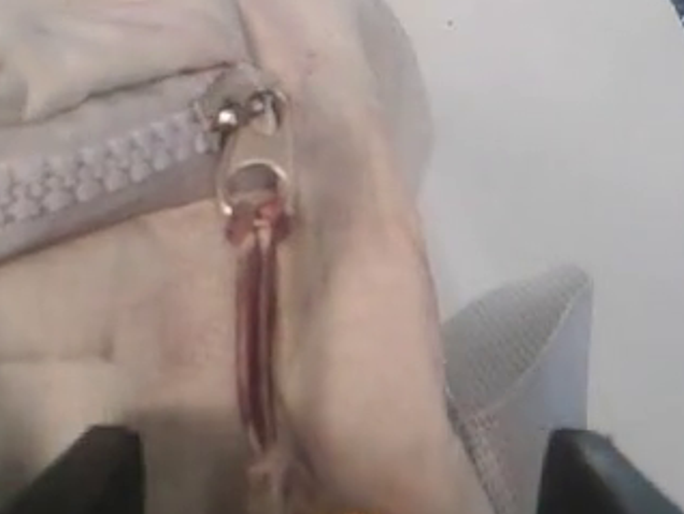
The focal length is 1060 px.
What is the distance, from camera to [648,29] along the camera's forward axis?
49.2 centimetres

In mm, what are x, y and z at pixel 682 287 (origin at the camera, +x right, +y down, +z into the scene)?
(135, 12, 421)

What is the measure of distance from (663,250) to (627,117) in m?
0.06

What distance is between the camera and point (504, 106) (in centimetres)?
39.4

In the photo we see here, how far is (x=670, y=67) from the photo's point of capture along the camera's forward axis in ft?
1.61

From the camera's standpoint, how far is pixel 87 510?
0.309 feet

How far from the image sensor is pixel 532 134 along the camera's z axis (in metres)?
0.40

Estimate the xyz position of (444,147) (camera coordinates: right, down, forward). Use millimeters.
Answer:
(35, -38, 361)

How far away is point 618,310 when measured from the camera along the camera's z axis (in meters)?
0.39

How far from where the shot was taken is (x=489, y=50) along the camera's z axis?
40.2 centimetres

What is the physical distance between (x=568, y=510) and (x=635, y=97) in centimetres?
37.7

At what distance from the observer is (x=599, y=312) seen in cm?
37.9

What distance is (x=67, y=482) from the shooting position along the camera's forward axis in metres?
0.10

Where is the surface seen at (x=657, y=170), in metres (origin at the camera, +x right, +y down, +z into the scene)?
(0.132, -0.036, 0.445)
